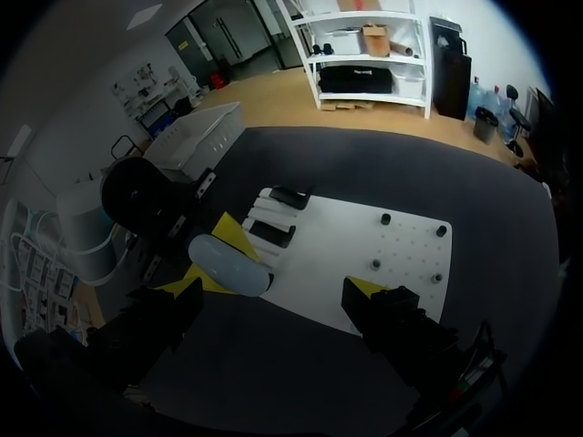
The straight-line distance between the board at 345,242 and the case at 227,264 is 6.5 inches.
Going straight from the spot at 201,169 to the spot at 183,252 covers 10.9 inches.
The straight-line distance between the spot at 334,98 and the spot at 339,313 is 77.7 inches.
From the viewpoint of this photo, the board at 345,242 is 8.9 inches away.
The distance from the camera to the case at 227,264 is 4.1 inches.
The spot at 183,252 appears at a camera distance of 6.7 inches.
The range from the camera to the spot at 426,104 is 45.3 inches.
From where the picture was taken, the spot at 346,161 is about 11.8 inches away.
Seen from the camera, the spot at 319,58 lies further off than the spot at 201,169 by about 34.6 inches.
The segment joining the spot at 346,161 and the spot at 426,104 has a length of 67.6 inches.
